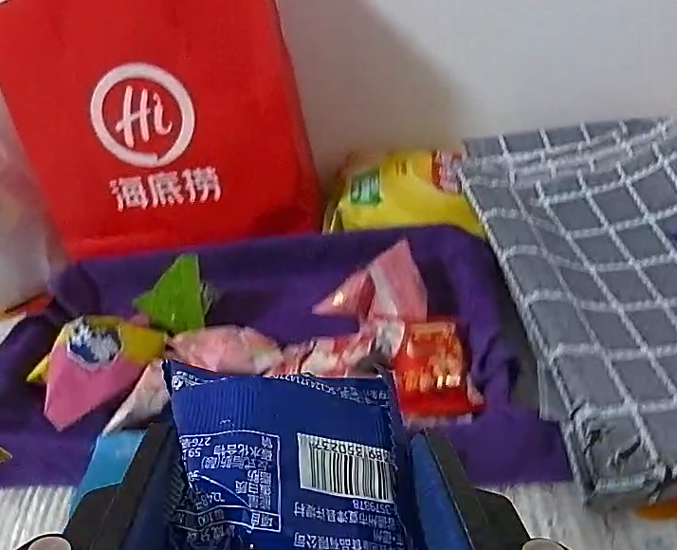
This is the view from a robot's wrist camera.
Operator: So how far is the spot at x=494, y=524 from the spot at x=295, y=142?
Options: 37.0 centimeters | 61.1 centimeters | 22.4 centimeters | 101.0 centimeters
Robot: 37.0 centimeters
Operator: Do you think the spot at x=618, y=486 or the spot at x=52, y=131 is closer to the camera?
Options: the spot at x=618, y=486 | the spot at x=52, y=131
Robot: the spot at x=618, y=486
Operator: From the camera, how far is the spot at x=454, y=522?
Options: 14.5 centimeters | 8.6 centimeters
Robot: 8.6 centimeters
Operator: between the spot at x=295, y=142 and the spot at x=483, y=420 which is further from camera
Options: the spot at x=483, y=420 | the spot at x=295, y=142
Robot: the spot at x=295, y=142
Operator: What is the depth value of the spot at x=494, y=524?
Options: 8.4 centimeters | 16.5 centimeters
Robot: 8.4 centimeters
